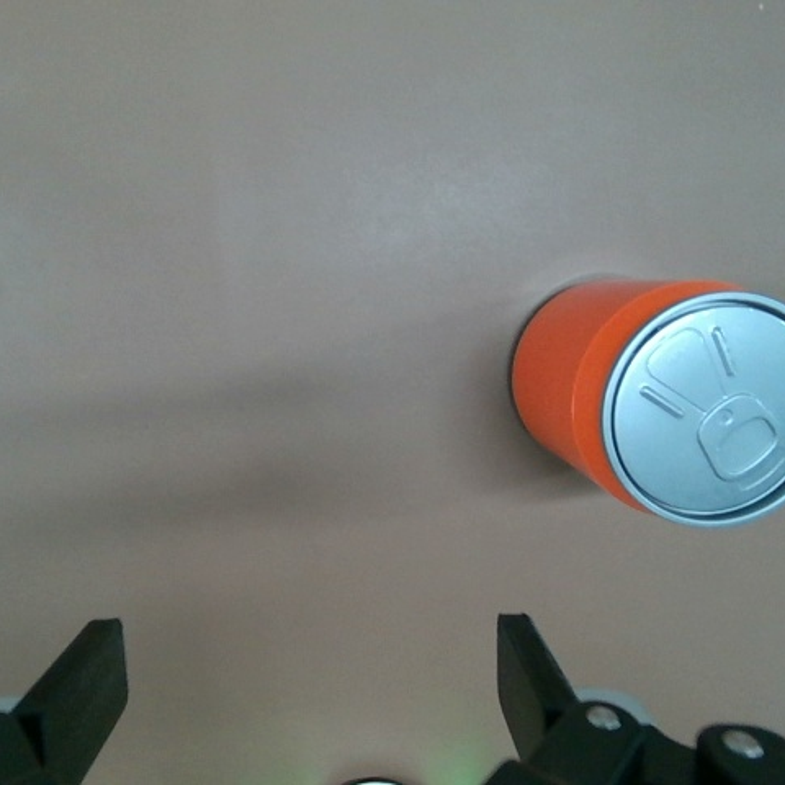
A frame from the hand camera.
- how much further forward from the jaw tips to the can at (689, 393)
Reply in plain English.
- The can at (689, 393) lies ahead of the gripper tips, along the gripper axis, by 264 millimetres.
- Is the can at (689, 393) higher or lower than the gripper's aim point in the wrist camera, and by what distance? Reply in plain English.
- In the gripper's frame, the can at (689, 393) sits relative to its pointing line, up or down, at 30 millimetres up.
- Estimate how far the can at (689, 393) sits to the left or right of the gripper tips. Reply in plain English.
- Taken left-right from the claw, the can at (689, 393) is located 240 millimetres to the right.
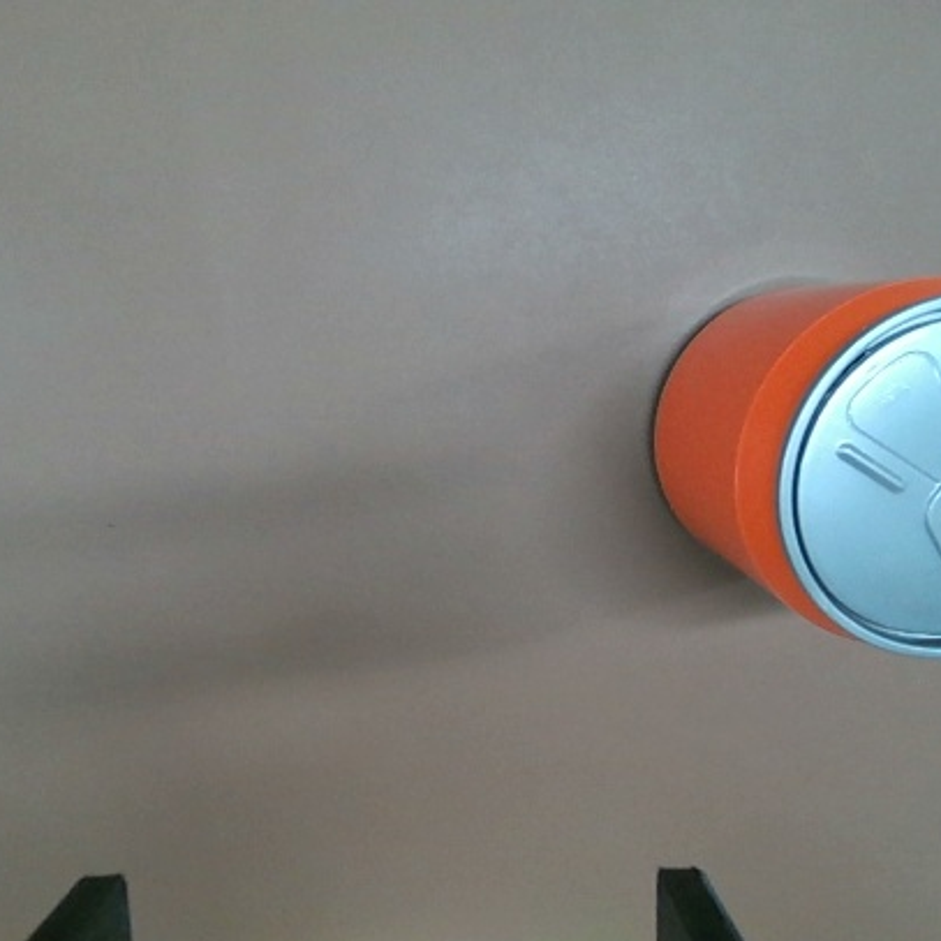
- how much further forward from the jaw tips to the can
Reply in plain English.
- The can lies ahead of the gripper tips, along the gripper axis, by 233 millimetres.
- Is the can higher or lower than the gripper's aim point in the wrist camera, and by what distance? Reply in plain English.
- In the gripper's frame, the can sits relative to its pointing line, up or down, at 80 millimetres up.
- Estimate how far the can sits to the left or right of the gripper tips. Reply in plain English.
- Taken left-right from the claw, the can is located 214 millimetres to the right.
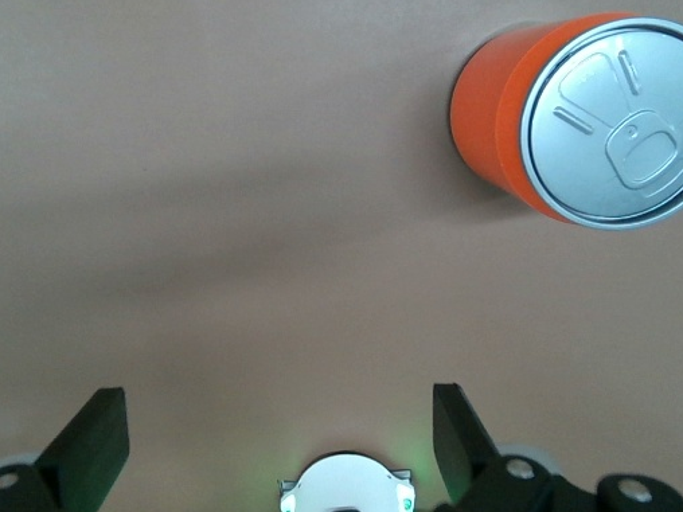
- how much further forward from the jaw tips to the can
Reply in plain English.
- The can lies ahead of the gripper tips, along the gripper axis, by 243 millimetres.
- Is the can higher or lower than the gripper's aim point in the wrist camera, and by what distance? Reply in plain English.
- In the gripper's frame, the can sits relative to its pointing line, up or down, at 100 millimetres up.
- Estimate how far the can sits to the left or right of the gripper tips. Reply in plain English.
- Taken left-right from the claw, the can is located 231 millimetres to the right.
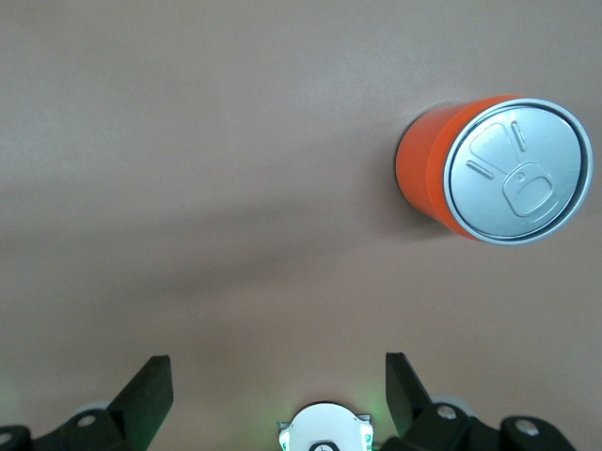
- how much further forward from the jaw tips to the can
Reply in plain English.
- The can lies ahead of the gripper tips, along the gripper axis, by 247 millimetres.
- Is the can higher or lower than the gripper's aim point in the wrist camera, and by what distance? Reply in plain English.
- In the gripper's frame, the can sits relative to its pointing line, up or down, at 96 millimetres up.
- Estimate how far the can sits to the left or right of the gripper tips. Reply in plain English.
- Taken left-right from the claw, the can is located 230 millimetres to the right.
